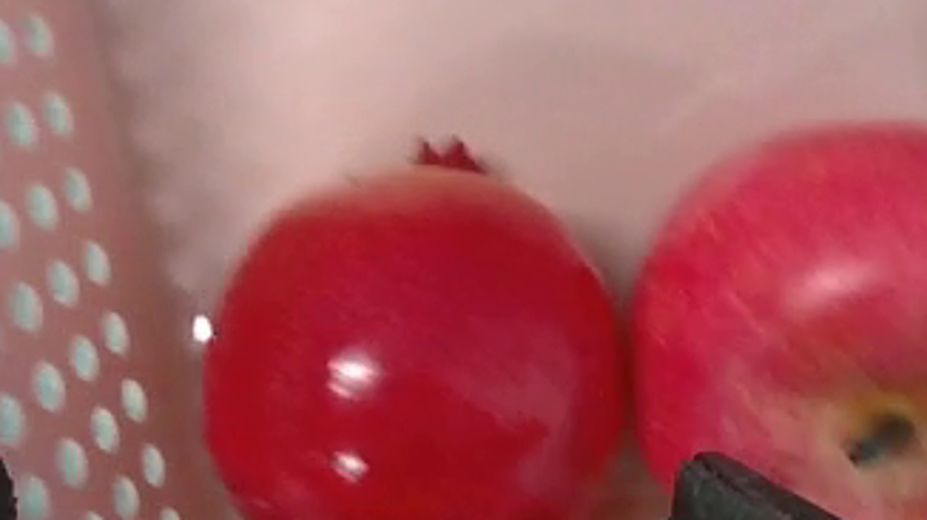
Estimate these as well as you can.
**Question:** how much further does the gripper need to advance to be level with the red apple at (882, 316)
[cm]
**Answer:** 2.6

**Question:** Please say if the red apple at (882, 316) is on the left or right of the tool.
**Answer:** right

